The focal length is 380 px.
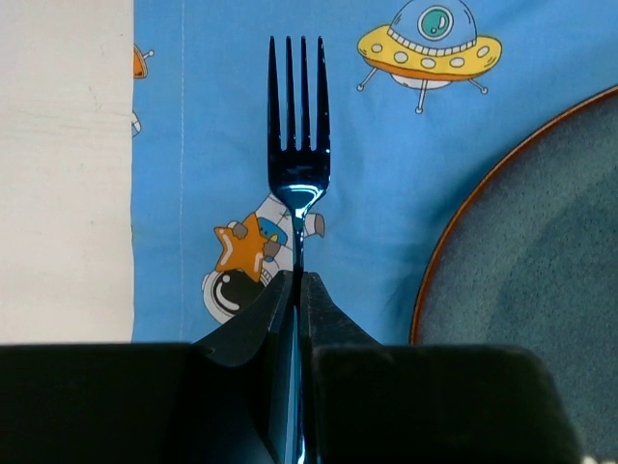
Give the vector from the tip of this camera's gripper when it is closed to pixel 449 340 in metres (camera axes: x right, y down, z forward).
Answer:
(0.061, 0.025, 0.001)

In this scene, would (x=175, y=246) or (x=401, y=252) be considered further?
(x=175, y=246)

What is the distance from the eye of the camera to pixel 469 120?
160 millimetres

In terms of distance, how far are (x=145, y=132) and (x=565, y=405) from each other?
233 millimetres

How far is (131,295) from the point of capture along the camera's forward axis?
208mm

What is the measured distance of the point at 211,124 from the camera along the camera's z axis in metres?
0.187

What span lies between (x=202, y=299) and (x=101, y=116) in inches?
4.43

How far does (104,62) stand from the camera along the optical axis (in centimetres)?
19.9

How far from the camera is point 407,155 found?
16.7cm

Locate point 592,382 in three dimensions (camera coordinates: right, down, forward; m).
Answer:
(0.114, 0.059, 0.152)

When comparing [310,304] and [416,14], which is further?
[416,14]

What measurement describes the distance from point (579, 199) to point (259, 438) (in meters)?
0.141

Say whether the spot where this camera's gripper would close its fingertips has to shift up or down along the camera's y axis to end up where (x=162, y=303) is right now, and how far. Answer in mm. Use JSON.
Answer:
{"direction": "down", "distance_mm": 19}

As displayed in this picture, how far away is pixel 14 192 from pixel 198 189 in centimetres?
12.1

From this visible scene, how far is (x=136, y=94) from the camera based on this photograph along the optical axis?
0.196m

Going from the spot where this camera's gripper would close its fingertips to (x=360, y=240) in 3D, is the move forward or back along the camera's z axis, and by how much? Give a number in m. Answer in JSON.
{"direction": "forward", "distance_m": 0.026}

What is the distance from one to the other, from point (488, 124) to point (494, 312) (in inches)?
3.08

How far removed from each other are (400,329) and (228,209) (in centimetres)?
10.1

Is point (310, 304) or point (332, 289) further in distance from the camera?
point (332, 289)

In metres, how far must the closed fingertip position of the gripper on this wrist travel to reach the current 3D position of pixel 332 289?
0.036

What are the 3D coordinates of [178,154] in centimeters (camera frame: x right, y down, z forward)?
(-6.8, -4.3, 19.3)

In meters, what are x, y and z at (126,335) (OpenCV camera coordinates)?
(-0.104, 0.055, 0.211)

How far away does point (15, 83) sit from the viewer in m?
0.213

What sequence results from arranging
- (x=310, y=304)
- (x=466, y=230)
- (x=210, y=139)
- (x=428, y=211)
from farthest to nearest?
(x=210, y=139)
(x=428, y=211)
(x=466, y=230)
(x=310, y=304)

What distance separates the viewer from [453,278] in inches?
5.75

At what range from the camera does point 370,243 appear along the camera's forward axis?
17.4 cm

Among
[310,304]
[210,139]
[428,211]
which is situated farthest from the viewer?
[210,139]
